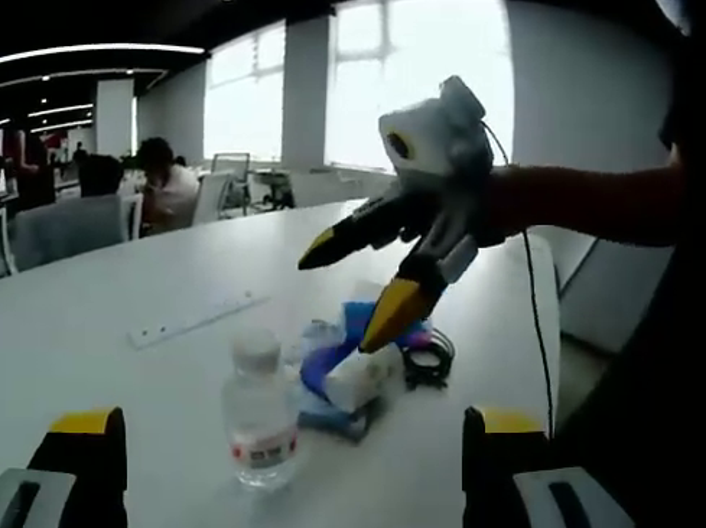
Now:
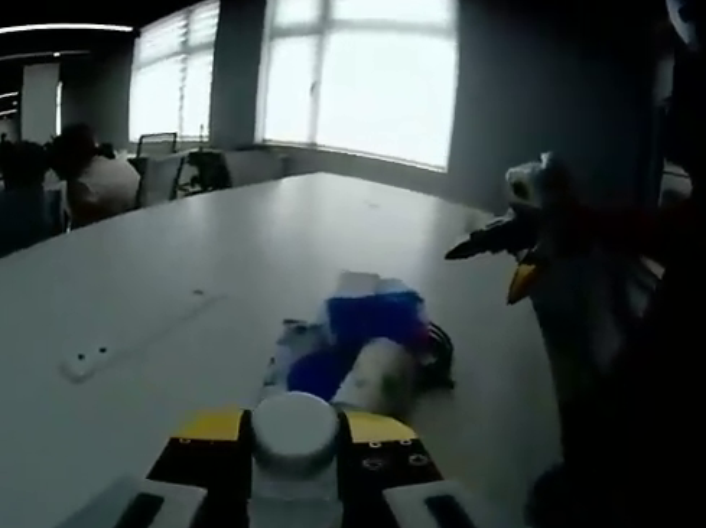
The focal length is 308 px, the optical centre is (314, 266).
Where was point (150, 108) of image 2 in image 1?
[225, 128]
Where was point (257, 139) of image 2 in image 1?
[326, 161]
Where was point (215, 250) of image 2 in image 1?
[270, 261]
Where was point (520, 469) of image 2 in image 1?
hidden
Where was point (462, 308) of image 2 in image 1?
[478, 323]
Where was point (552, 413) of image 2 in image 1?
[540, 426]
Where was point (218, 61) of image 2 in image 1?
[288, 84]
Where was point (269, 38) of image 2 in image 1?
[334, 62]
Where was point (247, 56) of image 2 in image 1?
[315, 81]
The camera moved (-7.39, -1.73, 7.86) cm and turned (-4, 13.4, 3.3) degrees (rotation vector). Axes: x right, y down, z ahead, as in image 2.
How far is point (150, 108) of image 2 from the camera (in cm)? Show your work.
Same point in image 1: (225, 128)
Lens distortion: too large to triangulate
Estimated depth: about 328.8 cm
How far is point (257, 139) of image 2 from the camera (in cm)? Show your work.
Same point in image 1: (326, 161)
Lens distortion: too large to triangulate
Estimated depth: about 266.6 cm
